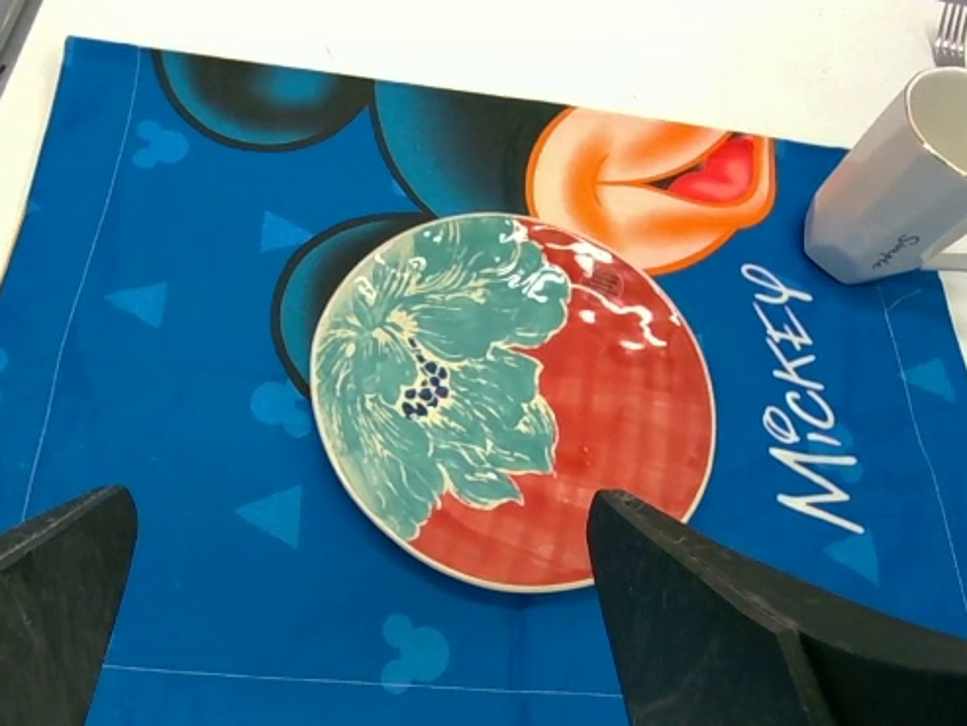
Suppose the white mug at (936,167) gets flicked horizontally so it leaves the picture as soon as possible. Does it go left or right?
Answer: Right
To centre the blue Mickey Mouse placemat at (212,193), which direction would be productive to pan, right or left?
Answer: Left
